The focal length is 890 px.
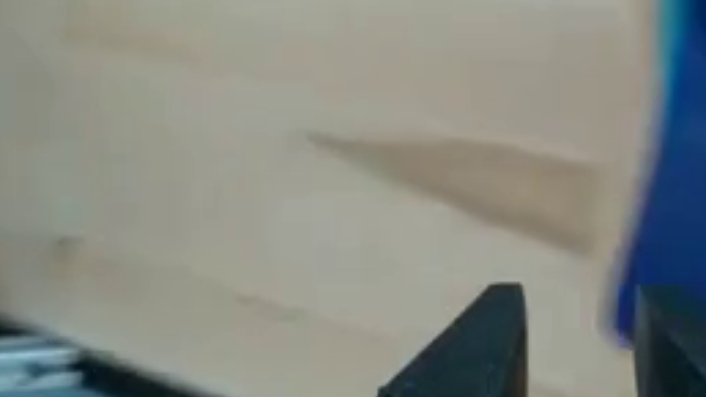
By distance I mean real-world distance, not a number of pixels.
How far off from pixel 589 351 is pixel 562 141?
0.239 ft

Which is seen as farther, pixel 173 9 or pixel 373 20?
pixel 173 9

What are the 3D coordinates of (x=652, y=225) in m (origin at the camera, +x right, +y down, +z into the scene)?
(0.072, 0.007, 0.206)

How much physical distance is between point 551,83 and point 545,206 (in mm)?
42

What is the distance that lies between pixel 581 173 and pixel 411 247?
0.239ft

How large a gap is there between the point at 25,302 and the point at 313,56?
0.213 meters

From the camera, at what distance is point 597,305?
0.289 m

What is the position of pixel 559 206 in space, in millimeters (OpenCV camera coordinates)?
(69, 3, 289)

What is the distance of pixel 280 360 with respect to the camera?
374 millimetres

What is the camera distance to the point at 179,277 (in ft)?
1.297

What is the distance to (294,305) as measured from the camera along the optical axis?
0.364 meters

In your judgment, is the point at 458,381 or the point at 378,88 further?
the point at 378,88

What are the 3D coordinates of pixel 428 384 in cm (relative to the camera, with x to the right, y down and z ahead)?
(0.7, 1.6, 7.6)

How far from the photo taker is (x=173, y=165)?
383 millimetres

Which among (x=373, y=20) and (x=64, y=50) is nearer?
(x=373, y=20)

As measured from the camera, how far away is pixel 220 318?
0.387 meters

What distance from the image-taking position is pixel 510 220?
30.1 cm

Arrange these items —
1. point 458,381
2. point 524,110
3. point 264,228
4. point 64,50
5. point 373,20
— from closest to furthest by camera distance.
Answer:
point 458,381, point 524,110, point 373,20, point 264,228, point 64,50

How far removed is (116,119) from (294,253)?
0.101 meters

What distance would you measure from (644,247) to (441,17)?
122 mm

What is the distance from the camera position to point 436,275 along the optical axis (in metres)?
0.322

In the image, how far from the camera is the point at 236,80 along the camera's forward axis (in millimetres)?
354

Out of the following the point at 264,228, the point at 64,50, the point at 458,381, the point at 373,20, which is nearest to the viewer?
the point at 458,381
